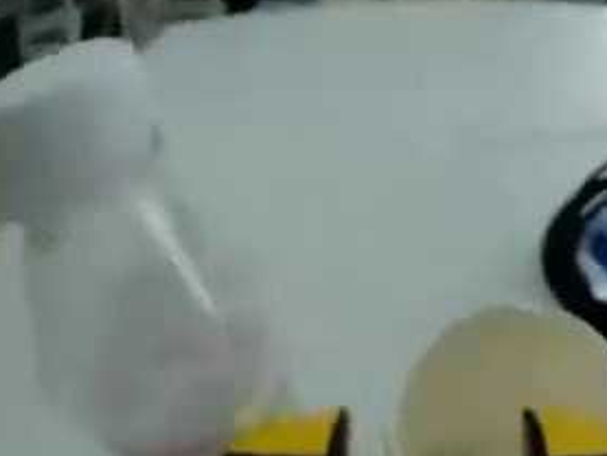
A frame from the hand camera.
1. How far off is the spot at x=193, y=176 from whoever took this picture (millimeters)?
382 millimeters
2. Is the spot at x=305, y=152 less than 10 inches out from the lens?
no
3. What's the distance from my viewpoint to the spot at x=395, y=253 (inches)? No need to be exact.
11 inches
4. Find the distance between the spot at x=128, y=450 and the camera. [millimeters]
94 millimeters
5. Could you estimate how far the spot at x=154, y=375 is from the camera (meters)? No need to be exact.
0.09 meters
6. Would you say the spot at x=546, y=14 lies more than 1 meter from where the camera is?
no
